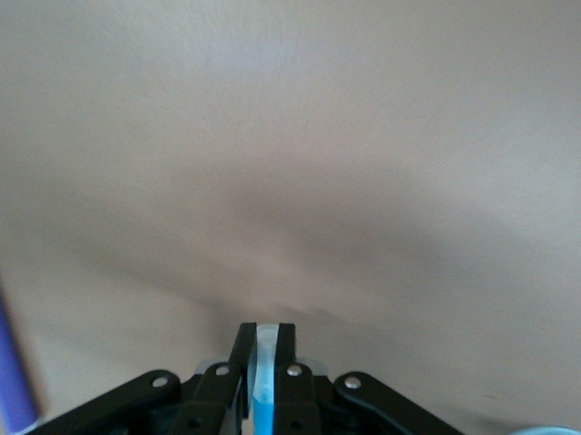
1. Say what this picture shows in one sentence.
A black gripper with pale blue pads points at a plain, light surface, with a blue-purple object at the left edge and part of a light blue object at the bottom right.
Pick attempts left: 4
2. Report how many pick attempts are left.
4 pick attempts
3. The surface at (313, 259) and the point near (264, 399): distance?
7 cm
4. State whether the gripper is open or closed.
The gripper is closed or very nearly closed.
5. how far away is the surface at (393, 311) from the surface at (128, 385)
15 cm
6. Please report the distance between the lens and the point near (264, 399).
Around 16 cm.
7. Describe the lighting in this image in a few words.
Dim and soft, with blurry shadows.
